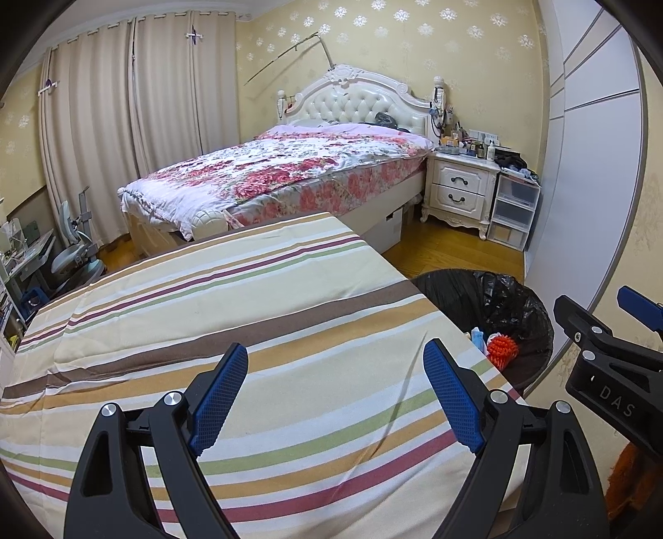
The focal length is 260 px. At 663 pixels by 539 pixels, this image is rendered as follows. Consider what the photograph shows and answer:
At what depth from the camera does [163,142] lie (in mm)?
1973

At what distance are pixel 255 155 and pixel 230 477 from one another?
141.5cm

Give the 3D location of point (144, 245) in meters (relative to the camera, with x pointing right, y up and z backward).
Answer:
(-1.436, 0.247, -1.509)

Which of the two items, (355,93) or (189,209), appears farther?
(355,93)

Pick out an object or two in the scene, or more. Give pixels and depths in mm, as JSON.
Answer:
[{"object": "bin", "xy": [535, 307], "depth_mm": 329}, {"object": "pompom", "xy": [502, 348], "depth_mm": 320}, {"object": "table cloth", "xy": [207, 315], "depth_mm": 269}]

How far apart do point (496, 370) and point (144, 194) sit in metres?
1.311

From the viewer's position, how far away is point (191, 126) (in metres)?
2.154

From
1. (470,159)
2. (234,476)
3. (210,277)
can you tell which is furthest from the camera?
(470,159)

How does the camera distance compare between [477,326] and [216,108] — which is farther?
[216,108]

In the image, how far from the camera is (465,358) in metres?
0.205

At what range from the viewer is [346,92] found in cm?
194.1

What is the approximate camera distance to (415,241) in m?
1.638

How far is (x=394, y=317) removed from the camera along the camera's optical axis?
25.5cm

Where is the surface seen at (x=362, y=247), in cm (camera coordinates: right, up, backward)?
(4.0, 4.5, -36.6)

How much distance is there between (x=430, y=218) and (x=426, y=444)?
198.1 cm

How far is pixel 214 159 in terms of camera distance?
1.306 m

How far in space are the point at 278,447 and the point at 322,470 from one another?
3.7 cm

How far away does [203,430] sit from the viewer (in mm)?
61
